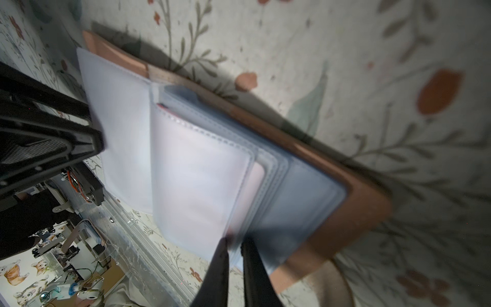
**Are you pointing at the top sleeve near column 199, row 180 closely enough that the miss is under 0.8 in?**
No.

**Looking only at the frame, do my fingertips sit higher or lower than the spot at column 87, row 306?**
Higher.

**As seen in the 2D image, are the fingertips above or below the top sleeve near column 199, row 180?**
Below.

